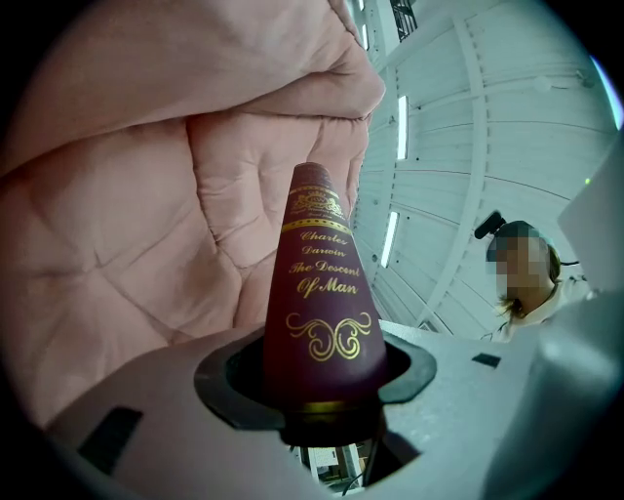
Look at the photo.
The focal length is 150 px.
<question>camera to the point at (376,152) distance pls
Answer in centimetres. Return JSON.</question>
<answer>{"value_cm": 329.7}</answer>
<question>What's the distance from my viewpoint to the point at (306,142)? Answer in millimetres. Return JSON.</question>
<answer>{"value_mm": 293}</answer>
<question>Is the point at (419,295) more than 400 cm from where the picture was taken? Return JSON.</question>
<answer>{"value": false}</answer>
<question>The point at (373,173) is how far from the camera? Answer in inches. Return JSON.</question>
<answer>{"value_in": 144.1}</answer>
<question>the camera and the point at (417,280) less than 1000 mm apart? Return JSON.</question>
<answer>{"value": false}</answer>
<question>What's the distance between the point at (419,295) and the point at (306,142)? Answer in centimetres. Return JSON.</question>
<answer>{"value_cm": 313.9}</answer>
